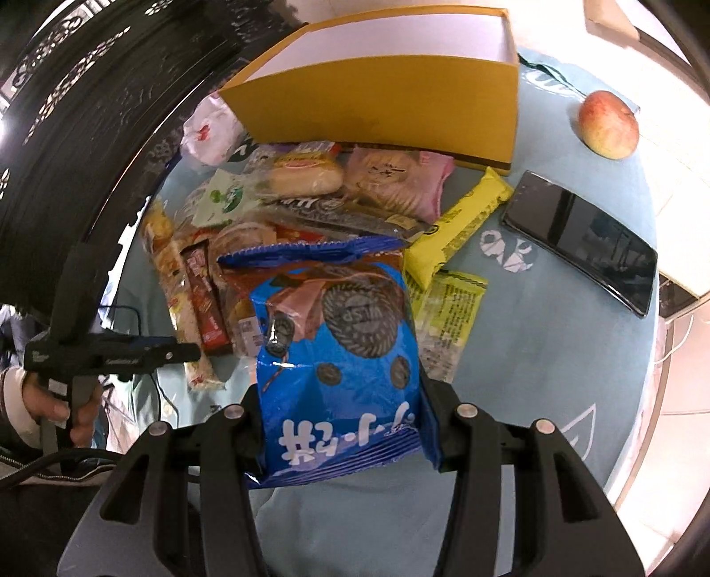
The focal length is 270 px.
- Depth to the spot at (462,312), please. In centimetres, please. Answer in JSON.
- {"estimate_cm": 18.2}
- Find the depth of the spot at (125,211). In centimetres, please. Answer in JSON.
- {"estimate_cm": 33.9}
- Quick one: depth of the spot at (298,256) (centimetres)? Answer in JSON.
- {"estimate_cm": 11.4}
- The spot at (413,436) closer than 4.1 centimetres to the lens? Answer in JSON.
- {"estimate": false}
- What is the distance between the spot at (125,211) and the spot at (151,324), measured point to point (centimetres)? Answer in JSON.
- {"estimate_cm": 22.2}
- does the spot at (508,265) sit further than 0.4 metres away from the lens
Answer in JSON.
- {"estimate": false}
